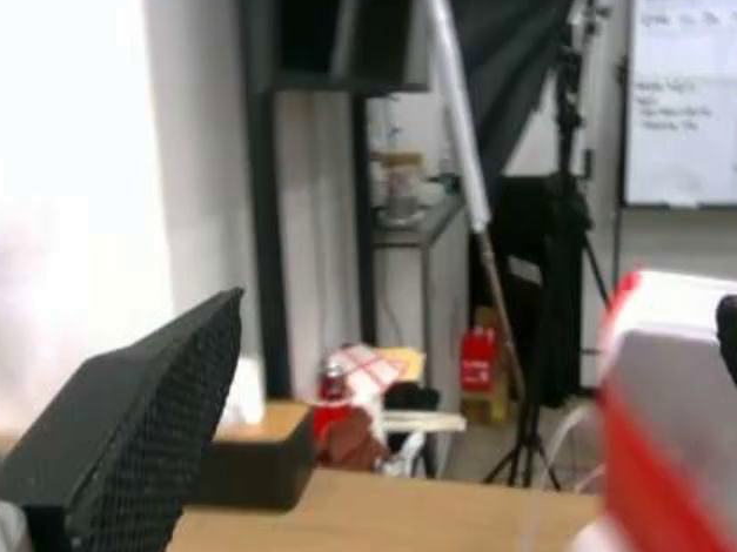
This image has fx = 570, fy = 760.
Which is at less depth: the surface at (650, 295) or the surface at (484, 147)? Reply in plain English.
Comparing the surface at (650, 295) and the surface at (484, 147), the smaller distance from the camera belongs to the surface at (650, 295).
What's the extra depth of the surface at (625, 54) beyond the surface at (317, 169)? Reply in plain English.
The front-to-back separation from the surface at (317, 169) back to the surface at (625, 54) is 1.04 m.
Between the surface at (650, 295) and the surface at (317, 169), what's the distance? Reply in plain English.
Measured point to point, the surface at (650, 295) and the surface at (317, 169) are 0.95 m apart.
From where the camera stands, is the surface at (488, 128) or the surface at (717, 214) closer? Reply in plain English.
Weighing the surface at (488, 128) against the surface at (717, 214) for camera distance, the nearer is the surface at (488, 128).
